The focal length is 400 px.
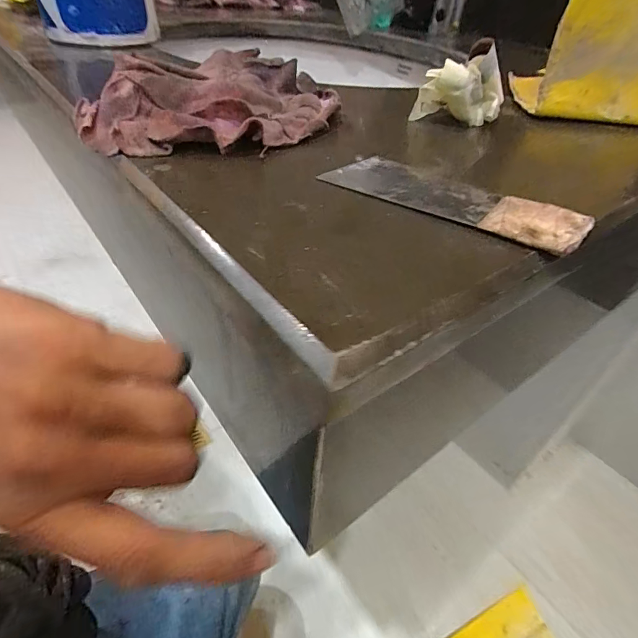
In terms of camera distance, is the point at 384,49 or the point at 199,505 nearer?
the point at 384,49

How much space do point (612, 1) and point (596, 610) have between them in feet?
3.232

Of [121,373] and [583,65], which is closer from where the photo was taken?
[121,373]

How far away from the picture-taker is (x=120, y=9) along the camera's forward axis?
347 mm

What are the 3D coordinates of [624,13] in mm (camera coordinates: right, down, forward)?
(174, -174, 228)

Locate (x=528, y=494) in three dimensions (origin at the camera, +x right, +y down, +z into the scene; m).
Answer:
(0.480, 0.403, 0.921)

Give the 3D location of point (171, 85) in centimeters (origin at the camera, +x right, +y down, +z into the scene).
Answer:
(-7.1, -11.2, 19.2)

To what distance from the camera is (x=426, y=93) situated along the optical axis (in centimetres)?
23.5

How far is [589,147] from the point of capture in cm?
26.5

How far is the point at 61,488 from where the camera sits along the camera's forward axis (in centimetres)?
13.0

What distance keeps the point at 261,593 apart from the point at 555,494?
2.227 feet

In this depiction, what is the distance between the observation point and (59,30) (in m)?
0.357

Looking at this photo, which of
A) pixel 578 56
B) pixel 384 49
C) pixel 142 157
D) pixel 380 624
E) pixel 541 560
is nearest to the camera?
pixel 142 157

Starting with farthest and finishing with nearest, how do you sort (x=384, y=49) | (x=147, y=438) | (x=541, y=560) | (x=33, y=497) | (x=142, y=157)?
(x=541, y=560) > (x=384, y=49) > (x=142, y=157) > (x=147, y=438) > (x=33, y=497)

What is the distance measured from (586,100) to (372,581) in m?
0.833

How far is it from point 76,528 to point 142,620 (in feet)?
1.520

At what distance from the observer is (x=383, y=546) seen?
0.812 metres

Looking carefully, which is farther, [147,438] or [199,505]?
[199,505]

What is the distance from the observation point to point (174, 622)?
1.567ft

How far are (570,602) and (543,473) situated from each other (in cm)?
25.3

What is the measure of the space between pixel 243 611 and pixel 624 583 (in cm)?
76.3

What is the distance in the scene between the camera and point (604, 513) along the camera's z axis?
0.885 metres

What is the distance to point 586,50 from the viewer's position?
0.780 feet
